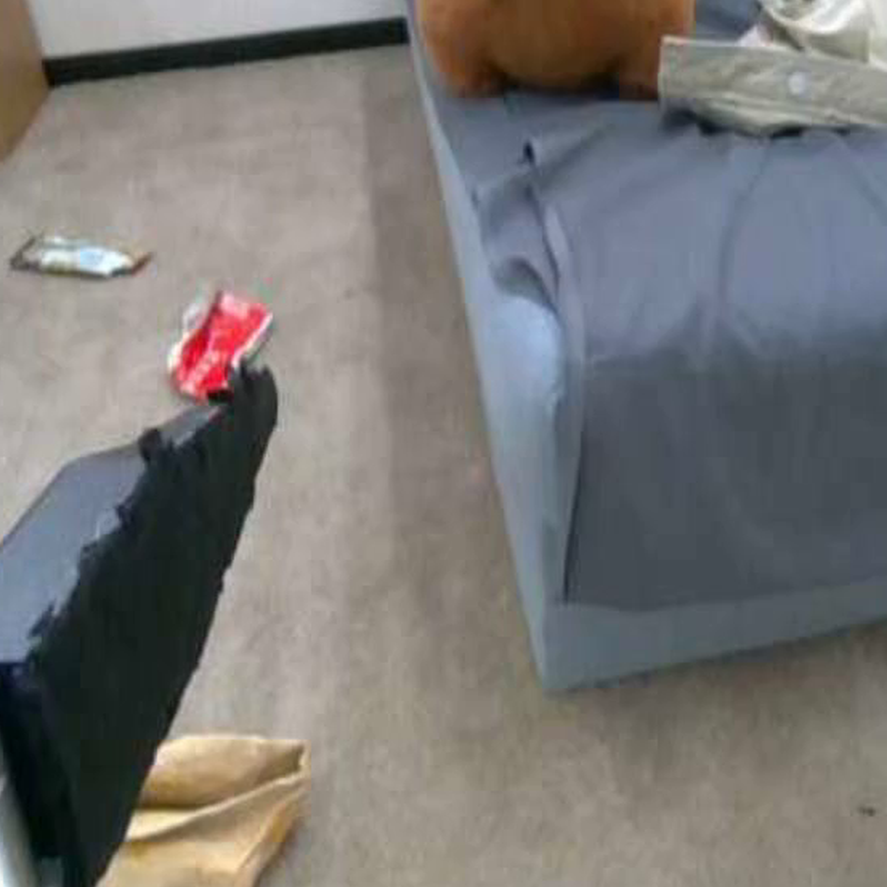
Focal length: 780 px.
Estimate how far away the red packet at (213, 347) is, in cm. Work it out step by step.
Physical span ≈ 15.2 cm
Endpoints: (189, 397), (239, 297)
Span in pixels = √((239 − 189)² + (397 − 297)²) = 112 px
Depth = focal length × physical span / span in pixels = 780 × 15.2 / 112 = 105.9 cm
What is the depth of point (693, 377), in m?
0.504
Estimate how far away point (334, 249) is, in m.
1.249
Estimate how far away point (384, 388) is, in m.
1.011
